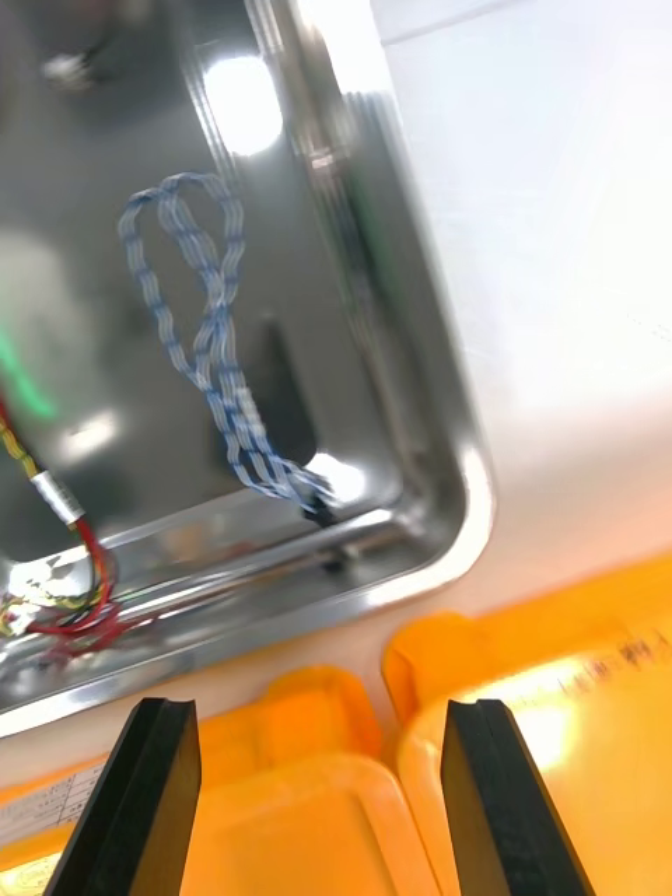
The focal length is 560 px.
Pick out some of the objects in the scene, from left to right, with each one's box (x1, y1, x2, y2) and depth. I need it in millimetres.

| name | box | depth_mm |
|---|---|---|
| metal tray | [0, 0, 493, 735] | 224 |
| red yellow wire bundle | [0, 396, 123, 647] | 238 |
| orange plastic bin | [0, 666, 438, 896] | 190 |
| blue white twisted cable | [118, 172, 330, 510] | 222 |
| orange plastic bin | [386, 559, 672, 896] | 185 |

